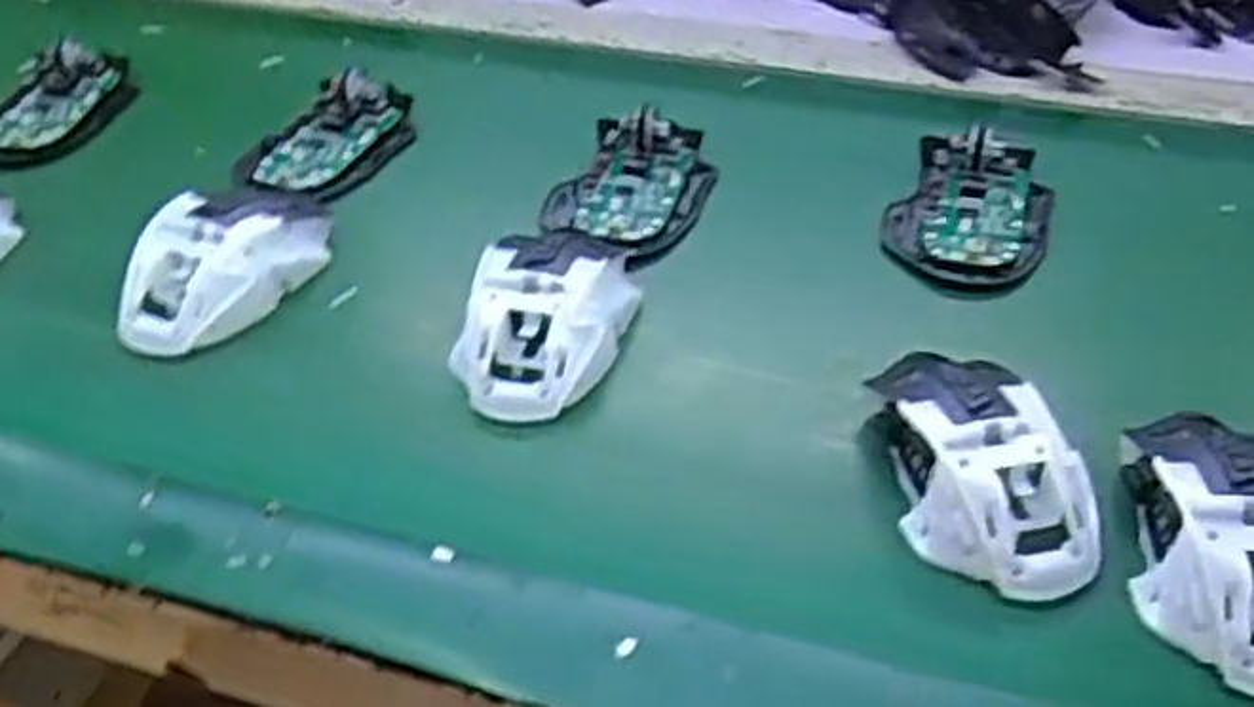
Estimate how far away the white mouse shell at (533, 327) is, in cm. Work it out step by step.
Edges: (465, 309), (639, 307)
Physical size ≈ 7.6 cm
Apparent size = √((639 - 465)² + (309 - 307)²) = 174 px
Focal length ≈ 1220 px
Distance from the camera = focal length × physical size / apparent size = 1220 × 7.6 / 174 = 53.3 cm
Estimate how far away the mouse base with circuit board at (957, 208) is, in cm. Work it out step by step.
Edges: (881, 218), (1052, 217)
Physical size ≈ 8.3 cm
Apparent size = √((1052 - 881)² + (218 - 217)²) = 171 px
Distance from the camera = focal length × physical size / apparent size = 1220 × 8.3 / 171 = 59.2 cm
